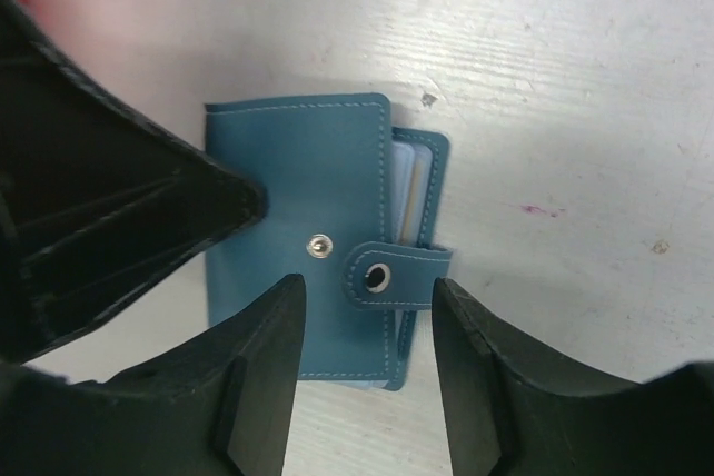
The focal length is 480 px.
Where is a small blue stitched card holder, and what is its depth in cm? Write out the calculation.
Pixel: (309, 142)
Edge pixels: (328, 96), (328, 379)
Size in the image = 379 − 96 = 283 px
True size ≈ 10.3 cm
Depth = focal length × true size ÷ size in the image = 480 × 10.3 ÷ 283 = 17.5 cm
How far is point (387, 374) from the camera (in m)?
0.181
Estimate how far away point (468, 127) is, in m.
0.172
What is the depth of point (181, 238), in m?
0.140
